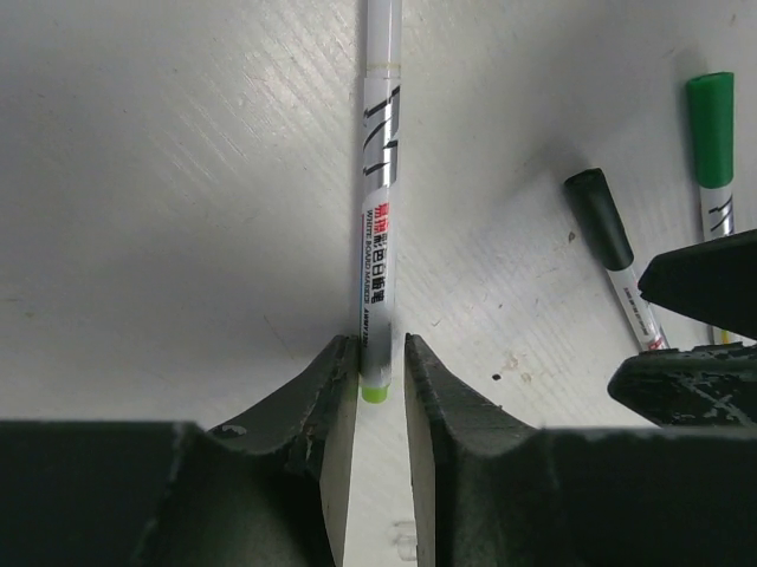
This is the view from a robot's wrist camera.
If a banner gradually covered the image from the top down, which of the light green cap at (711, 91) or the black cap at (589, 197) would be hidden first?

the light green cap

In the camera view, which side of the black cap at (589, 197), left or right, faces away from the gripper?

right

